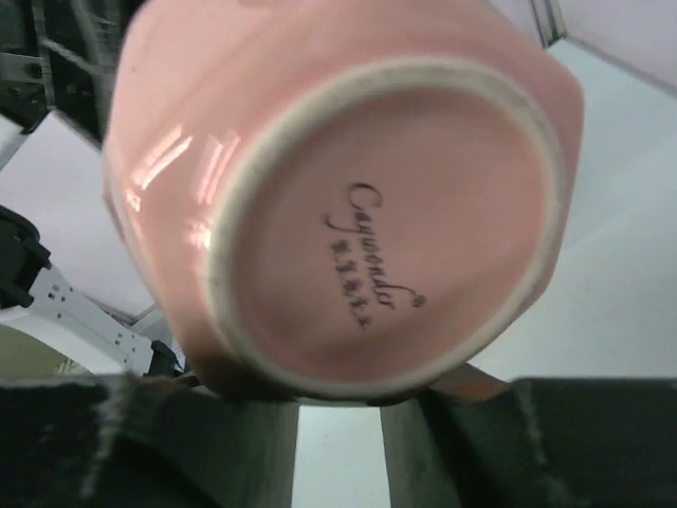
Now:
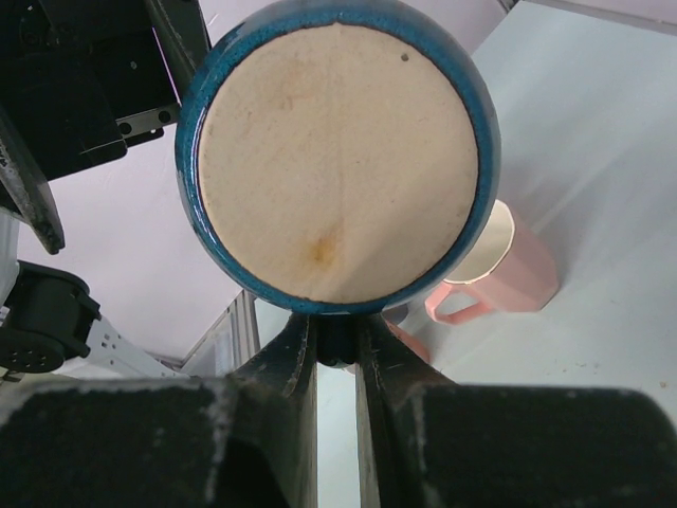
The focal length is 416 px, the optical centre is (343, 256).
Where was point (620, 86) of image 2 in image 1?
[649, 149]
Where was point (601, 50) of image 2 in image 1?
[635, 110]
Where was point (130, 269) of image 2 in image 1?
[102, 212]
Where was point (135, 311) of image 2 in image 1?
[96, 258]
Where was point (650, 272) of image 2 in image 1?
[652, 331]
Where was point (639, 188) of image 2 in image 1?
[653, 251]
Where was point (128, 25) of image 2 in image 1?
out of view
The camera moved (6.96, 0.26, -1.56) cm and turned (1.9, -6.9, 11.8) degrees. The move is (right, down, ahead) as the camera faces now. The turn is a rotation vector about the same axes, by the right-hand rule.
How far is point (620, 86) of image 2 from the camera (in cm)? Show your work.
Same point in image 1: (649, 149)
Lens distortion: small
Without the rotation = (649, 149) rotated by (-1.9, 6.9, -11.8) degrees = (699, 83)
Parallax in x = 699 - 620 = 79 px
Pixels from centre = 699 - 343 = 356 px
Depth = (focal length * move right - pixels from centre * move ahead) / parallax = (416 * 6.96 - 356 * (-1.56)) / 79 = (2895.36 - (-555.36)) / 79 = 3450.72 / 79 = 43.7 cm
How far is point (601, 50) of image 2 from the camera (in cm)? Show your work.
Same point in image 1: (635, 110)
Lens distortion: small
Without the rotation = (635, 110) rotated by (-1.9, 6.9, -11.8) degrees = (672, 46)
Parallax in x = 672 - 601 = 71 px
Pixels from centre = 672 - 343 = 329 px
Depth = (focal length * move right - pixels from centre * move ahead) / parallax = (416 * 6.96 - 329 * (-1.56)) / 71 = (2895.36 - (-513.24)) / 71 = 3408.6 / 71 = 48.0 cm
